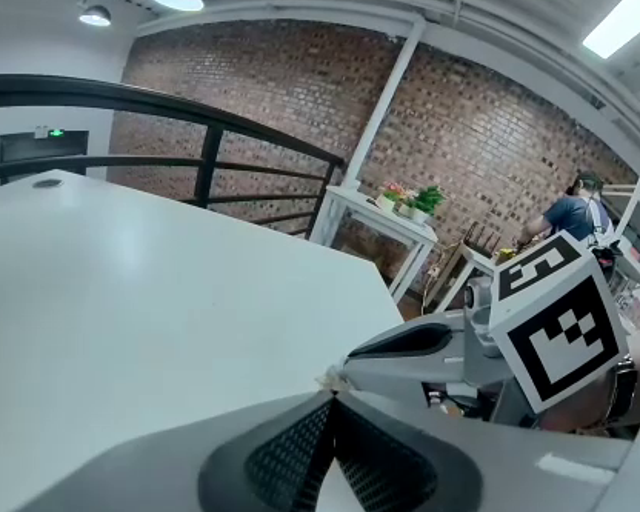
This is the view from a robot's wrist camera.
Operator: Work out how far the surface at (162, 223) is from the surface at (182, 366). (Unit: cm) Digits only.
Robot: 27.9
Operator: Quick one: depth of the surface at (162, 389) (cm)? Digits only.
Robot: 14.0
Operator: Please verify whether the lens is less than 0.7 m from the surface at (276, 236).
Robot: yes
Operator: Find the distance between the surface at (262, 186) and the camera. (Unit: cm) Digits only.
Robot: 278.1
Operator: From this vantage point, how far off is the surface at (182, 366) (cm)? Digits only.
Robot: 16.4
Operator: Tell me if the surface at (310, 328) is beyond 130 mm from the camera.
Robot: yes
